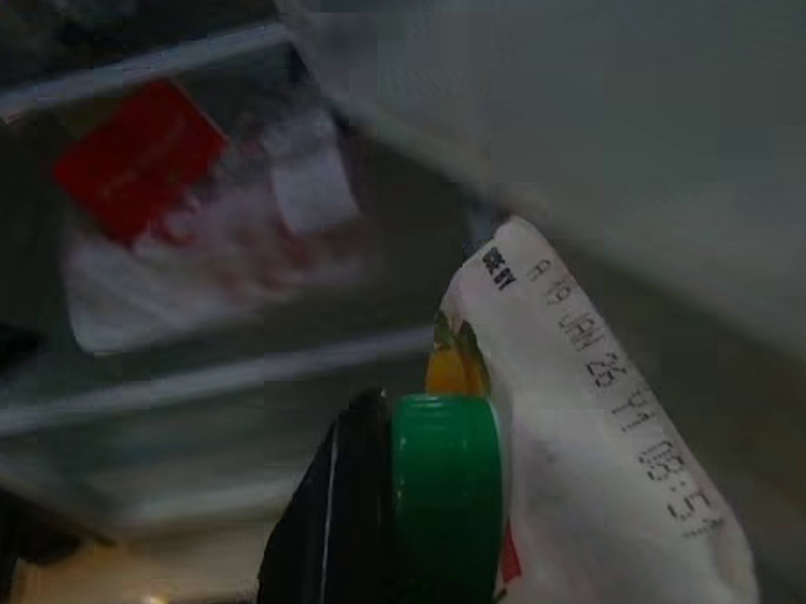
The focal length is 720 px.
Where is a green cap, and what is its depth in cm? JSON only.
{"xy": [445, 436], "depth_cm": 8.0}
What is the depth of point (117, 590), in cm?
82.6
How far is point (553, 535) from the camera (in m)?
0.066
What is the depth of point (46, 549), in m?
0.862
